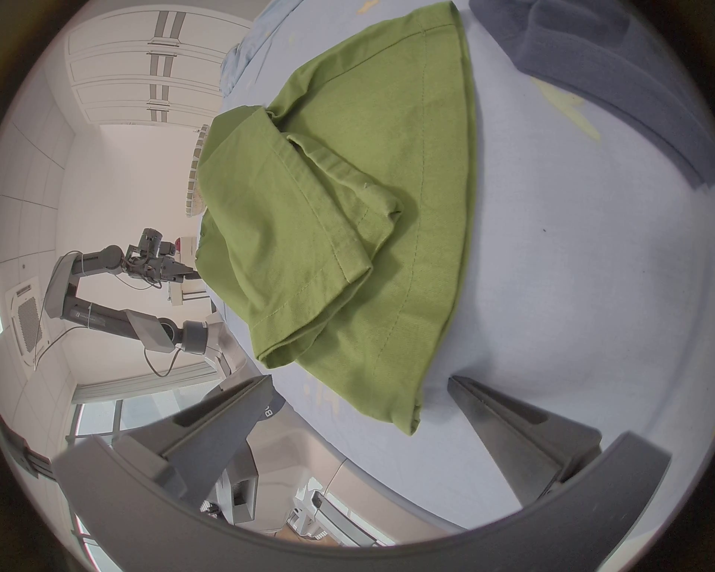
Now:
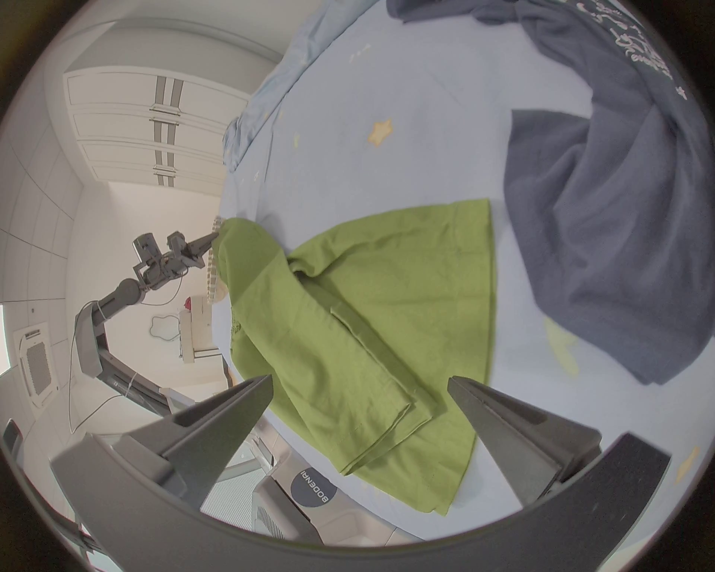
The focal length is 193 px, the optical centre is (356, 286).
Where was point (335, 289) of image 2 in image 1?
[300, 125]
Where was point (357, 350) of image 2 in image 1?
[308, 167]
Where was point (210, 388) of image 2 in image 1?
hidden
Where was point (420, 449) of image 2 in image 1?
[378, 295]
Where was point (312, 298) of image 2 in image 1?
[272, 130]
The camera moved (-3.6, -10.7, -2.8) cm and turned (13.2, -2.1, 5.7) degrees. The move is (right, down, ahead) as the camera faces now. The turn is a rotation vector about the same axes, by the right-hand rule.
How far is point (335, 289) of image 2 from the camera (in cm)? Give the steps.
Match in image 1: (300, 125)
Lens distortion: too large to triangulate
Depth by eye ≈ 19.7 cm
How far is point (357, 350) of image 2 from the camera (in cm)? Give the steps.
Match in image 1: (308, 167)
Lens distortion: too large to triangulate
Depth by eye ≈ 16.5 cm
